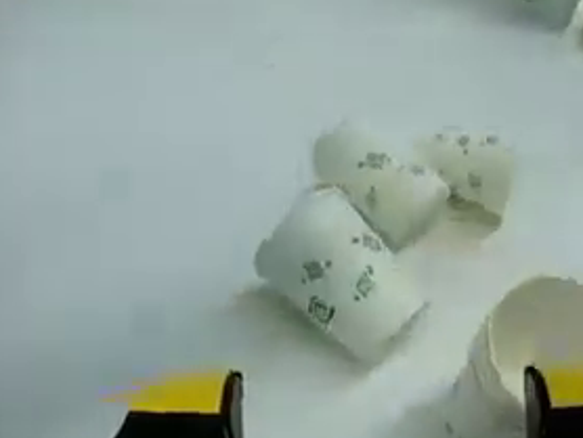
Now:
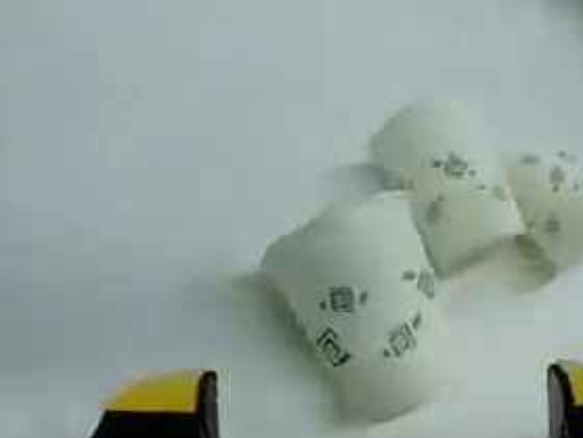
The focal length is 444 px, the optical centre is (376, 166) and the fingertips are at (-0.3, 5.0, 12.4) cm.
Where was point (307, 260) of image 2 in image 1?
[282, 254]
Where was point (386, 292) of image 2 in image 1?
[342, 255]
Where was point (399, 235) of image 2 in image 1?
[338, 213]
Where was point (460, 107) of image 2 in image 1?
[368, 115]
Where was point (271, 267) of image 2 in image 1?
[266, 275]
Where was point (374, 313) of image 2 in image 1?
[339, 273]
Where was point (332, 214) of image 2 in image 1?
[288, 213]
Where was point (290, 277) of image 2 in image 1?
[278, 274]
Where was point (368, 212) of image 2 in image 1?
[311, 205]
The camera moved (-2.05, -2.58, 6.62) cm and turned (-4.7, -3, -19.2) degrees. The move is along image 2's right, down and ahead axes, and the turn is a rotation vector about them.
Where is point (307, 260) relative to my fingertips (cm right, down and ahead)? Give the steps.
Match in image 1: (282, 254)
Lens distortion: small
With the camera's turn undone = (282, 254) rotated by (4.7, 3, 19.2) degrees = (289, 186)
Shift in y = 186 - 260 = -74 px
Pixels from centre = 186 - 166 = 20 px
Depth = (focal length * move down - pixels from centre * move ahead) / shift = (444 * (-2.58) - 20 * 6.62) / (-74) = (-1145.52 - 132.4) / (-74) = -1277.92 / (-74) = 17.3 cm
Right of the camera: about -2.8 cm
Down from the camera: about 3.8 cm
From the fingertips = (right, down, depth) - fingertips = (-2.8, 3.8, 17.3) - (-0.3, 5.0, 12.4) = (-2.5, -1.2, 4.9) cm
Is that point where the fingertips would close? no
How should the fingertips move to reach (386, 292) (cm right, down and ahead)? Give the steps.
Match in image 1: (342, 255)
Lens distortion: small
With the camera's turn undone = (342, 255) rotated by (4.7, 3, 19.2) degrees = (344, 206)
Shift in y = 206 - 292 = -86 px
Pixels from centre = 206 - 166 = 40 px
Depth = (focal length * move down - pixels from centre * move ahead) / shift = (444 * (-2.58) - 40 * 6.62) / (-86) = (-1145.52 - 264.8) / (-86) = -1410.32 / (-86) = 16.4 cm
Right of the camera = (x - centre x) * depth / focal length = (386 - 376) * 16.4 / 444 = 0.4 cm
Down from the camera = (y - centre y) * depth / focal length = (292 - 166) * 16.4 / 444 = 4.7 cm
From the fingertips = (right, down, depth) - fingertips = (0.4, 4.7, 16.4) - (-0.3, 5.0, 12.4) = (0.7, -0.3, 4.0) cm
Is that point where the fingertips would close? no
